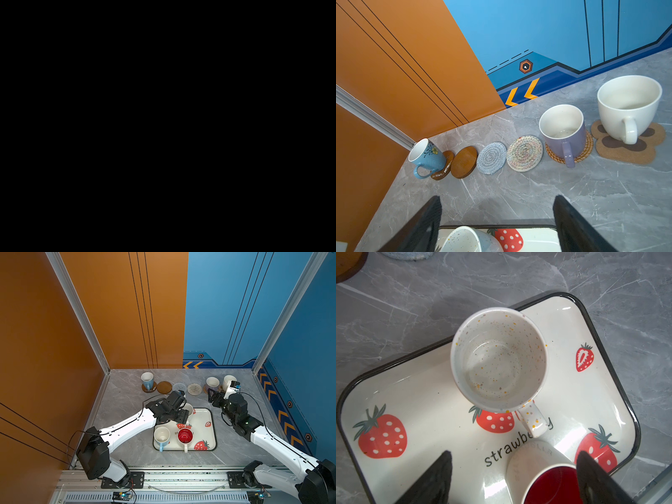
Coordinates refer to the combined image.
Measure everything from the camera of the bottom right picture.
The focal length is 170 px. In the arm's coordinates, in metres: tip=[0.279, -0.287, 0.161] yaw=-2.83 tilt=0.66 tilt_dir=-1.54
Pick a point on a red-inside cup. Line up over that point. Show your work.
Red-inside cup: at (551, 491)
Going straight down, the gripper lands at: (491, 422)
Gap right in the image ~ 0.082 m
Gap up in the image ~ -0.086 m
Image right, in the arm's axes = (cos(yaw), sin(yaw)) = (cos(-2.83), sin(-2.83)) = (-0.952, -0.307)
Image up, in the arm's axes = (-sin(yaw), cos(yaw)) = (0.307, -0.952)
Move = gap right * image right + gap up * image up = 0.082 * (-0.952, -0.307) + (-0.086) * (0.307, -0.952) = (-0.104, 0.057) m
Target = tip + move = (0.279, -0.287) + (-0.104, 0.057) = (0.175, -0.230) m
Length of the move = sqrt((-0.104)**2 + 0.057**2) = 0.119 m
Lined up before moving (within 0.02 m)? 0.119 >= 0.02, so no
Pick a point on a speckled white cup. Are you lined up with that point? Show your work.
Speckled white cup: at (499, 357)
Going straight down, the gripper lands at: (491, 422)
Gap right in the image ~ 0.008 m
Gap up in the image ~ 0.087 m
Image right, in the arm's axes = (cos(yaw), sin(yaw)) = (cos(-2.83), sin(-2.83)) = (-0.952, -0.307)
Image up, in the arm's axes = (-sin(yaw), cos(yaw)) = (0.307, -0.952)
Move = gap right * image right + gap up * image up = 0.008 * (-0.952, -0.307) + 0.087 * (0.307, -0.952) = (0.019, -0.085) m
Target = tip + move = (0.279, -0.287) + (0.019, -0.085) = (0.298, -0.372) m
Length of the move = sqrt(0.019**2 + (-0.085)**2) = 0.087 m
Lined up (within 0.02 m)? 0.087 >= 0.02, so no
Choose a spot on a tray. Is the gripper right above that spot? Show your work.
Tray: at (412, 388)
Going straight down, the gripper lands at: (491, 422)
Gap right in the image ~ -0.104 m
Gap up in the image ~ 0.045 m
Image right, in the arm's axes = (cos(yaw), sin(yaw)) = (cos(-2.83), sin(-2.83)) = (-0.952, -0.307)
Image up, in the arm's axes = (-sin(yaw), cos(yaw)) = (0.307, -0.952)
Move = gap right * image right + gap up * image up = -0.104 * (-0.952, -0.307) + 0.045 * (0.307, -0.952) = (0.113, -0.011) m
Target = tip + move = (0.279, -0.287) + (0.113, -0.011) = (0.392, -0.298) m
Length of the move = sqrt(0.113**2 + (-0.011)**2) = 0.114 m
Lined up (within 0.02 m)? 0.114 >= 0.02, so no
